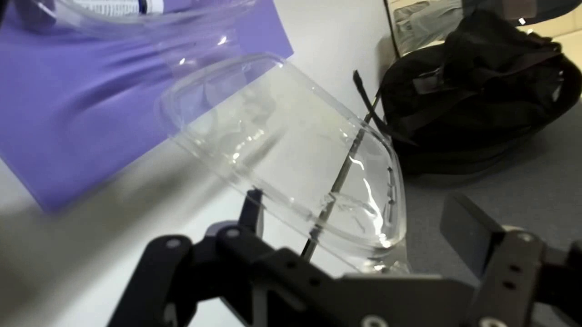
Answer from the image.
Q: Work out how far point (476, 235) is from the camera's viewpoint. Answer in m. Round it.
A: about 0.13 metres
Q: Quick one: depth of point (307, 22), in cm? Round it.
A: about 47 centimetres
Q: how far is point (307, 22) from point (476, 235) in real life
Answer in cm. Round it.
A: about 41 centimetres
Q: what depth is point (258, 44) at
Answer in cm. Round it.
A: about 35 centimetres
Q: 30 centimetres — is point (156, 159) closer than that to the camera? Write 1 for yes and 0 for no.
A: 1
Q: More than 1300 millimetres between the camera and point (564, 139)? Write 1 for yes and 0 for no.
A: 0
